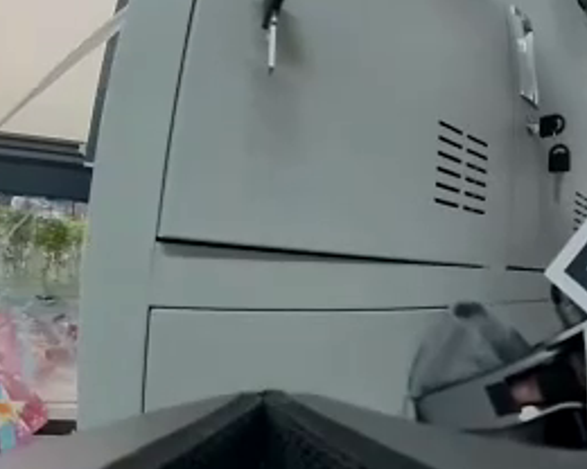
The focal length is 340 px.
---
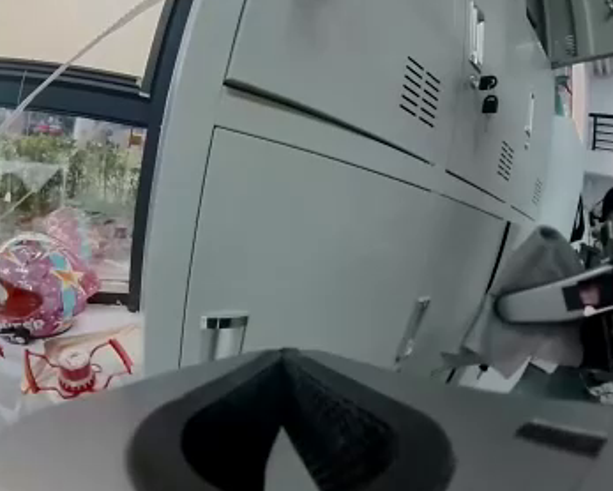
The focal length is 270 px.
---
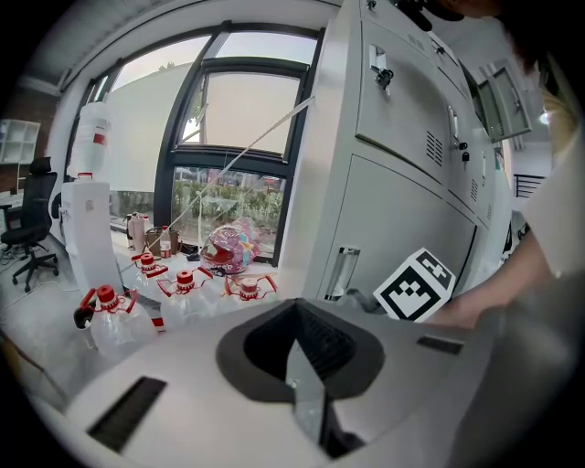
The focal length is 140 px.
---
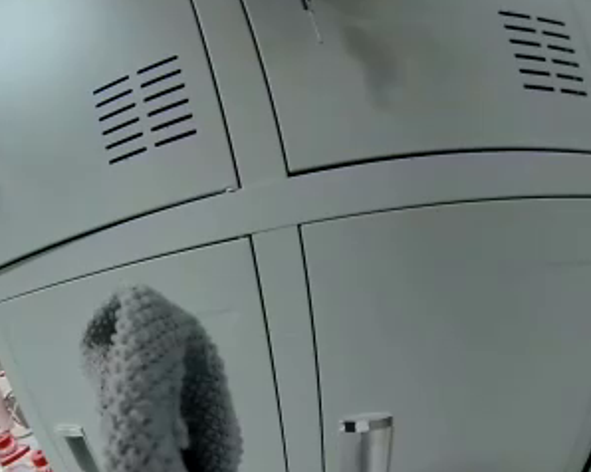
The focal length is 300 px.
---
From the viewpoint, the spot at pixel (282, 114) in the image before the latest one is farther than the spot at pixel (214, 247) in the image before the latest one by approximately 13 cm.
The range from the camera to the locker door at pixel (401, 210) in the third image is 22 cm.
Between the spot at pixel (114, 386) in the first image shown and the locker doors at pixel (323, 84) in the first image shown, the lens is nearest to the spot at pixel (114, 386) in the first image shown.
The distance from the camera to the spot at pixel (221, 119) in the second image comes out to 17 cm.
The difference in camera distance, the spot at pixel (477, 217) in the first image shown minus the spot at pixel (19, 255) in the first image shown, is -48 cm.
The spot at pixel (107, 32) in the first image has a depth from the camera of 48 cm.
